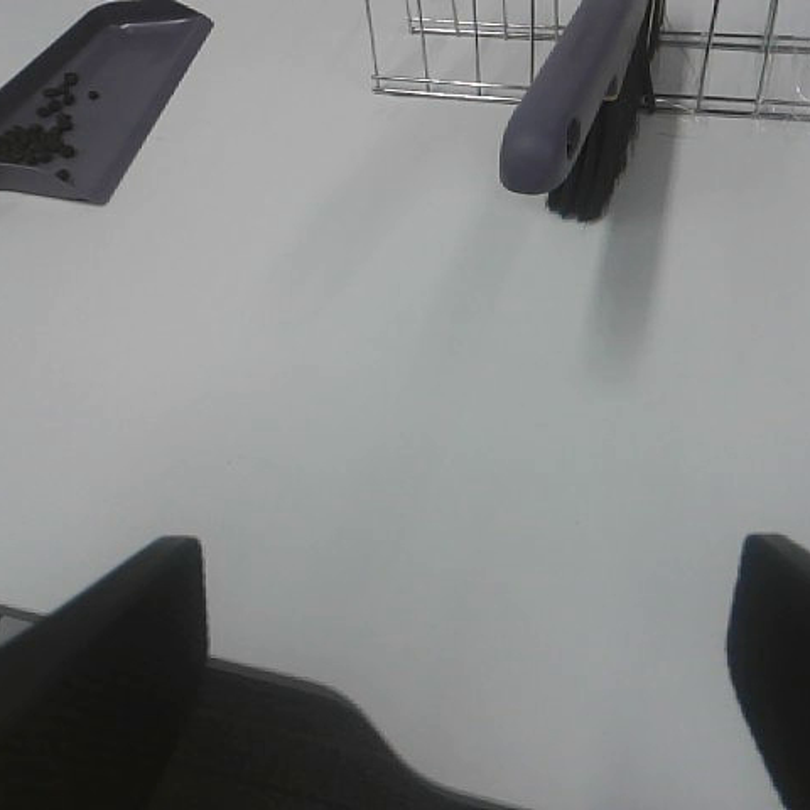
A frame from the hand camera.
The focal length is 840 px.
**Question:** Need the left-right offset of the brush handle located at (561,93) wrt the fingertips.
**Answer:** Just about 42 mm to the right.

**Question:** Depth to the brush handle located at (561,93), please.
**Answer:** 338 mm from the camera.

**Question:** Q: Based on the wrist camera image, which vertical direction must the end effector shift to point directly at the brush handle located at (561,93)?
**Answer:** Up in the wrist-cam view.

